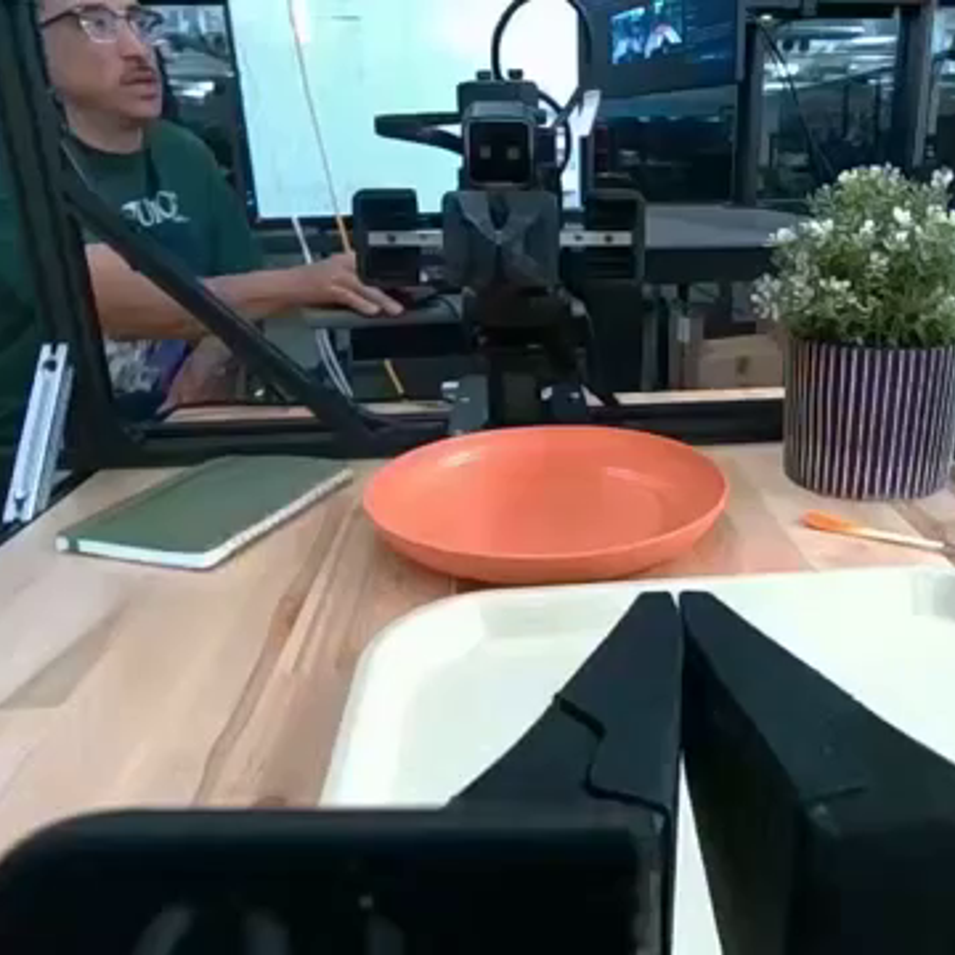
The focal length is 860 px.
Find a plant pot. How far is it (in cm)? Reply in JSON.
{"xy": [871, 396], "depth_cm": 65.4}
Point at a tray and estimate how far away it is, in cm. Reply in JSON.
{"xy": [943, 645], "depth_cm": 47.4}
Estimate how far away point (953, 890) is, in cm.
4.0
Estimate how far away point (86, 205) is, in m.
0.718
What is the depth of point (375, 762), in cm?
37.2
